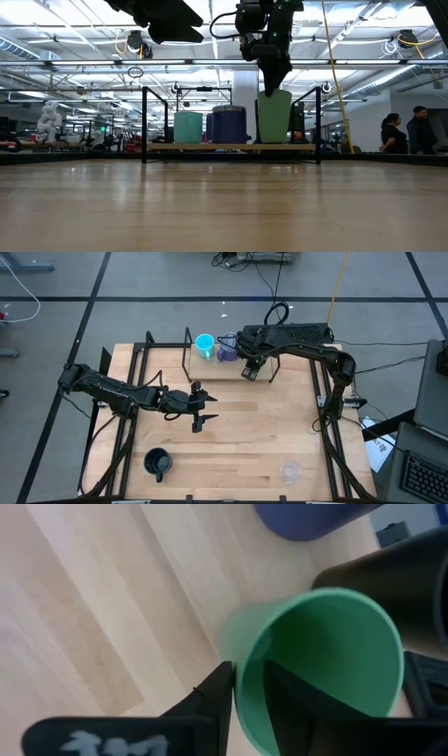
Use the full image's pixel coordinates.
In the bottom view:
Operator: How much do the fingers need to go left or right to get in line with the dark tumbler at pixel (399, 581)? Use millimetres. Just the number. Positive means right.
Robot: +80
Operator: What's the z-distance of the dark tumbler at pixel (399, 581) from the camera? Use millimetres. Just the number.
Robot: 116
